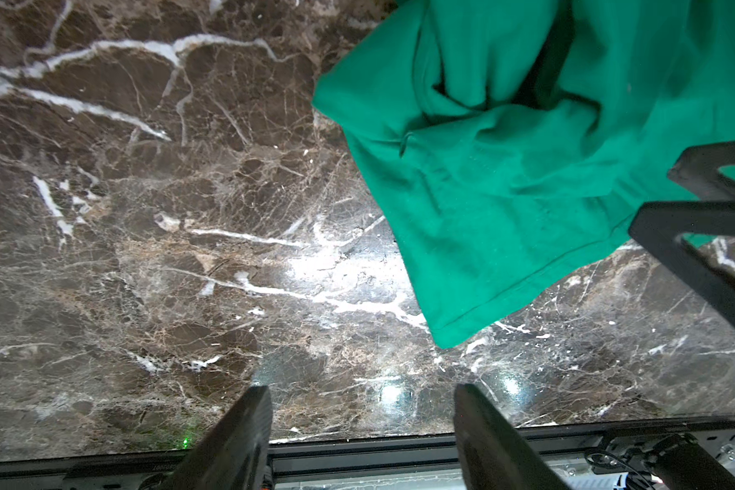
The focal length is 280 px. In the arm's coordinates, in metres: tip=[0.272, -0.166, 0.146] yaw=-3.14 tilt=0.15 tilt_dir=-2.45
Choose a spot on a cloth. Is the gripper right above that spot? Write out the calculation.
Cloth: pixel (518, 108)
Spot straight below the gripper: (340, 241)
Gap right in the picture ≈ 0.096 m
Gap up in the picture ≈ 0.088 m
Picture right, in the arm's axes = (cos(yaw), sin(yaw)) = (cos(-3.14), sin(-3.14)) = (-1.000, -0.002)
Picture up, in the arm's axes = (-sin(yaw), cos(yaw)) = (0.002, -1.000)
Move = gap right × picture right + gap up × picture up = 0.096 × (-1.000, -0.002) + 0.088 × (0.002, -1.000) = (-0.096, -0.088) m
Target = tip + move = (0.272, -0.166) + (-0.096, -0.088) = (0.176, -0.254) m
Distance to move = √((-0.096)² + (-0.088)²) = 0.130 m
Lined up (within 0.02 m)? 0.130 ≥ 0.02, so no
